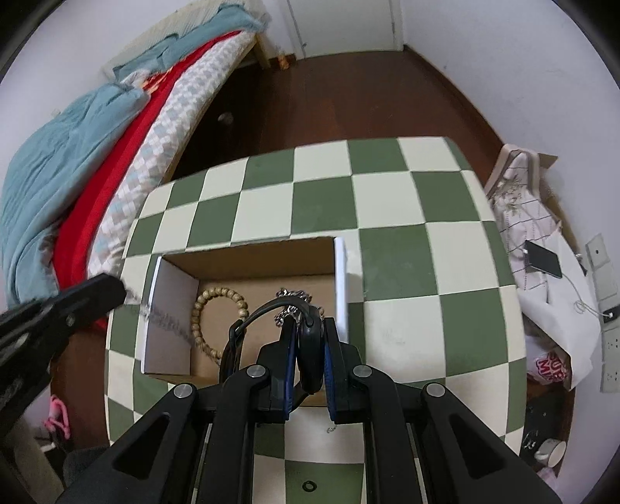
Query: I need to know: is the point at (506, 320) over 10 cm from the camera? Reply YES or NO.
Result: YES
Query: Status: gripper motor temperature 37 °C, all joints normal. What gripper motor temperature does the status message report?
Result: 37 °C
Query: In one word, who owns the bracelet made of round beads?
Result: Unknown
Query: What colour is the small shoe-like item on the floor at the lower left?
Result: Pink
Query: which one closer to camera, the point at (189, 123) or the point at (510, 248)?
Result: The point at (510, 248) is closer to the camera.
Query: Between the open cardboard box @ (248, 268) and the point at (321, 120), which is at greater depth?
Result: That would be the point at (321, 120).
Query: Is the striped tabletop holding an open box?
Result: The tabletop is checkered rather than striped, and it does hold an open box.
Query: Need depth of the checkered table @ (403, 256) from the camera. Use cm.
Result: 23.2 cm.
